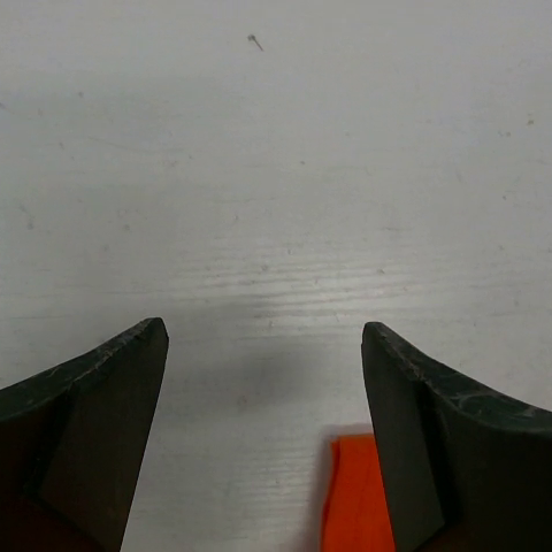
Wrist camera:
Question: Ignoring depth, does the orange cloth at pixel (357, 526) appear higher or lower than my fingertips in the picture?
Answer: Lower.

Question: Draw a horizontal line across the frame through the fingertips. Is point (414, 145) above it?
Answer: Yes.

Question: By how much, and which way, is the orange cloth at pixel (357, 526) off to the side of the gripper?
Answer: 4.1 centimeters to the right.

